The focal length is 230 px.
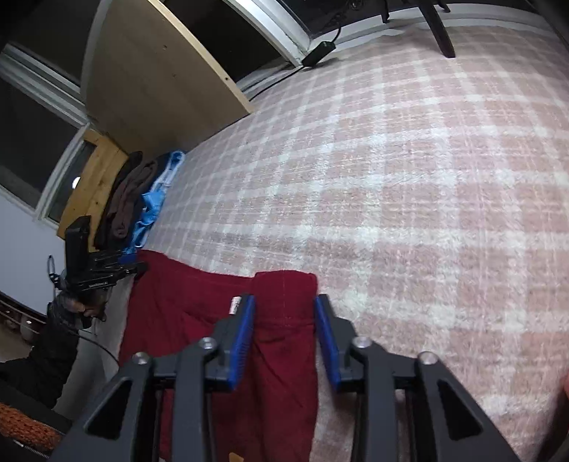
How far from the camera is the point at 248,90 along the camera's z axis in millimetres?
388

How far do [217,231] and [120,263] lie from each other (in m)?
0.243

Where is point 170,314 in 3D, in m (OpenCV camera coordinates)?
(-0.114, 0.083, 0.198)

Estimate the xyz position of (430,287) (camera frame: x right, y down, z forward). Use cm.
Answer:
(5.9, 2.2, 7.7)

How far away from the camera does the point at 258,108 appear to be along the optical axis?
0.990ft

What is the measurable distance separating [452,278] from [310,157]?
128mm

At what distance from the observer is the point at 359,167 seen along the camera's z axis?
0.130m

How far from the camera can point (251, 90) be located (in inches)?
14.76

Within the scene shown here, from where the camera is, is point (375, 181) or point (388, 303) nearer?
point (388, 303)

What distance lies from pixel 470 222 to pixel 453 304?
0.036 m

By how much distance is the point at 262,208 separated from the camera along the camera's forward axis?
173mm

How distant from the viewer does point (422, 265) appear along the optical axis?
83mm

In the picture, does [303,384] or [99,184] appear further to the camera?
[99,184]

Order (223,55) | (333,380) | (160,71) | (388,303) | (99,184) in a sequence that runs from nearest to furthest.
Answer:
1. (333,380)
2. (388,303)
3. (160,71)
4. (223,55)
5. (99,184)

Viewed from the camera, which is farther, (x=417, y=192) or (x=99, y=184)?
(x=99, y=184)

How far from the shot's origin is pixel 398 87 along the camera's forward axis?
13.9 centimetres

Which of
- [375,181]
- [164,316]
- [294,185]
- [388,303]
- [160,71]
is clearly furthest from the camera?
[160,71]

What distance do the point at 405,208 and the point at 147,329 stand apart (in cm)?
28.2

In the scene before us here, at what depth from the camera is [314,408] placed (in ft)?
0.272

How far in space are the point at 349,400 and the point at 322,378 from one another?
18 millimetres

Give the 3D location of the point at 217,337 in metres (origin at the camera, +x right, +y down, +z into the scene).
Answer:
(-0.027, 0.043, 0.082)

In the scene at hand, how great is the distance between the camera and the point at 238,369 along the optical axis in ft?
0.233

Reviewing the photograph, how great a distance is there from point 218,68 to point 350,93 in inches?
8.95
